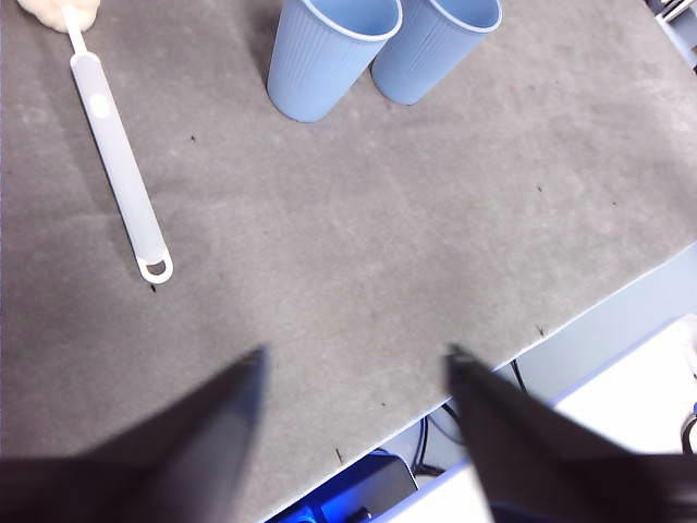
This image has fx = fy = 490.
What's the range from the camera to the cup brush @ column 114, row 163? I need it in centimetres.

Approximately 31.8 centimetres.

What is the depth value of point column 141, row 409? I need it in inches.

Approximately 11.0 inches.

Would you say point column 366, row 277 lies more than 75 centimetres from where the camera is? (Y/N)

N.

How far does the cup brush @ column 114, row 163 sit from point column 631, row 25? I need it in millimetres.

Approximately 824 millimetres.

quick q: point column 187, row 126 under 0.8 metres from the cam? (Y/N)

Y.

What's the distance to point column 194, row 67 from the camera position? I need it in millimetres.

Approximately 394 millimetres.

